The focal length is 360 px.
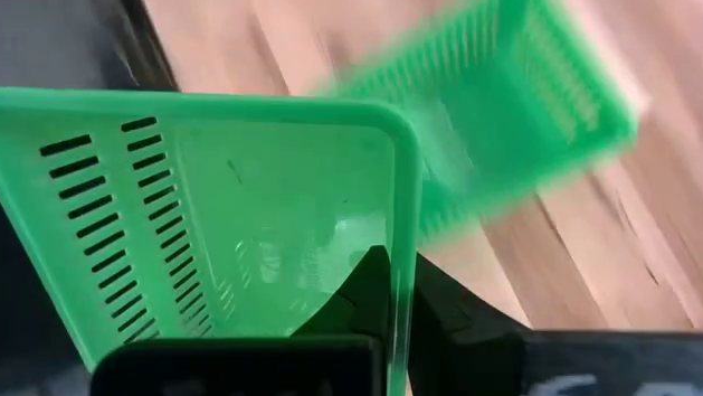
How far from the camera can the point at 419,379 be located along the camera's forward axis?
0.08 m

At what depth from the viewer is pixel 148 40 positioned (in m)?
0.34

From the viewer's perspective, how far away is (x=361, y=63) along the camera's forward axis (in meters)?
0.28

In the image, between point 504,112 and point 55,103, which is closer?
point 55,103

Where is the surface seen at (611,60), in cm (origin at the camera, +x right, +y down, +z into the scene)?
(17.5, -9.2, 23.9)

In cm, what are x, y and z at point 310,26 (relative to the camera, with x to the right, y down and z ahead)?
(-3.4, -14.0, 29.6)

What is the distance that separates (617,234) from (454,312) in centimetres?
23.2

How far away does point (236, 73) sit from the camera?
31.3cm

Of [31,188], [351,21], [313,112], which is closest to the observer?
[313,112]

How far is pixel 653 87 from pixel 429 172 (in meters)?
0.15

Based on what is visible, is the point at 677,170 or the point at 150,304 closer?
the point at 150,304

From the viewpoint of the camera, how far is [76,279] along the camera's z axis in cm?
13.4

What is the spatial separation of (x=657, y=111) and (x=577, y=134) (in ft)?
0.18

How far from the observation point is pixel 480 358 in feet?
0.16

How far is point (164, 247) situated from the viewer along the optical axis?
170 mm

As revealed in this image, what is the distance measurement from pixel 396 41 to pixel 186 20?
0.637 ft

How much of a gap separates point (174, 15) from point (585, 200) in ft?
1.22

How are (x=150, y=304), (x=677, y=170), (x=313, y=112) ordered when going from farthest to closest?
(x=677, y=170)
(x=150, y=304)
(x=313, y=112)

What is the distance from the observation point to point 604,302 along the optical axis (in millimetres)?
236

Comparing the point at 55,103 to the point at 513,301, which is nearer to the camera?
the point at 55,103

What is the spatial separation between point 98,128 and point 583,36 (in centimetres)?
28.8

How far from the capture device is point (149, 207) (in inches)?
6.29

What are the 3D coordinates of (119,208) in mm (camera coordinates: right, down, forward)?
(-94, 4, 147)
